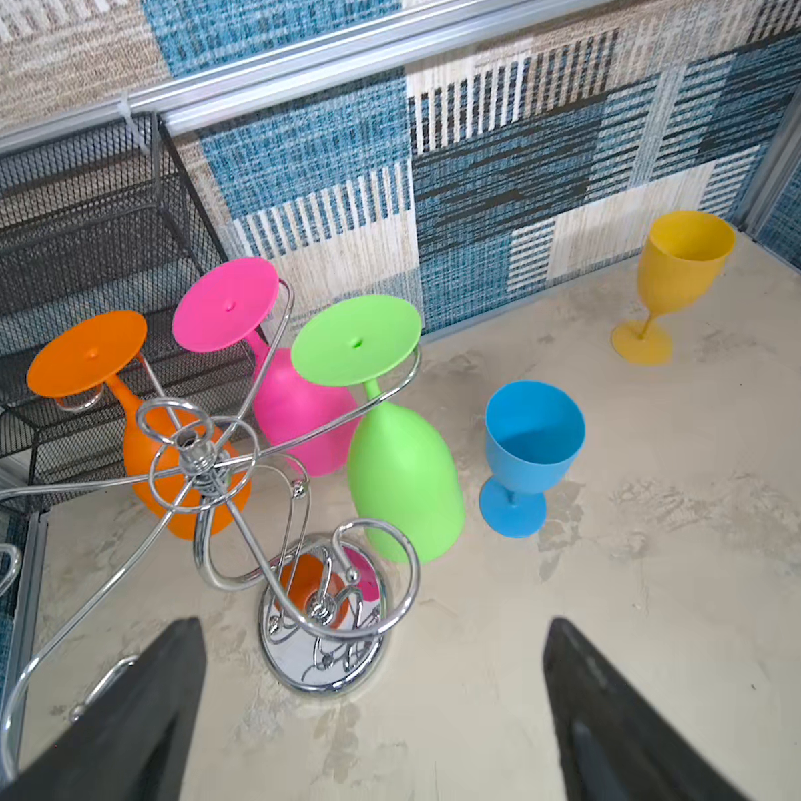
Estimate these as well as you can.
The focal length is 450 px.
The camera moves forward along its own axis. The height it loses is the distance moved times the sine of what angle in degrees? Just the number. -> 54
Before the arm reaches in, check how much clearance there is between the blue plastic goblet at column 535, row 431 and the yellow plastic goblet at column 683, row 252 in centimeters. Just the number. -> 20.2
